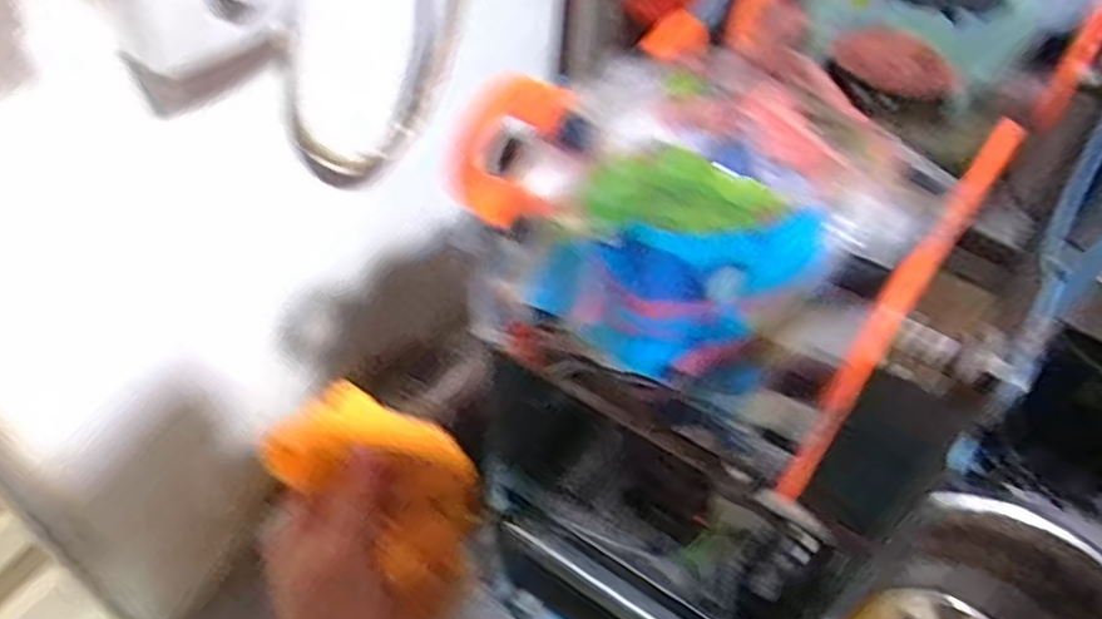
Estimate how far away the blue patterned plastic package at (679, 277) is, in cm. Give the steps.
Endpoints: (603, 163), (816, 285)
True size: about 8.1 cm
Apparent size = sqrt((816 - 603)^2 + (285 - 163)^2) = 245 px
Focal length: about 790 px
Distance from the camera = focal length * true size / apparent size = 790 * 8.1 / 245 = 26.1 cm
